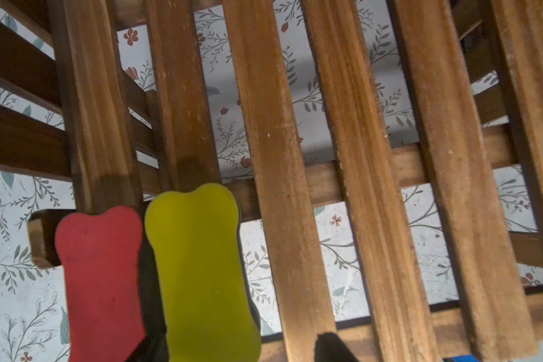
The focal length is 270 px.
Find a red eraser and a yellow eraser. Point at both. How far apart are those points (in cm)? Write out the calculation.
Red eraser: pixel (97, 240), depth ≈ 11.3 cm
Yellow eraser: pixel (192, 222), depth ≈ 11.1 cm
Gap in the image plane ≈ 4.0 cm
Depth gap = 11.3 - 11.1 = 0.2 cm
Straight-line distance = √(gap in the image plane² + depth gap²) = √(4.0² + 0.2²) = 4.0 cm
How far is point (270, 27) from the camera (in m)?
0.128
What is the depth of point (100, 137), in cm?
13.4
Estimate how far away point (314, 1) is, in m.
0.128
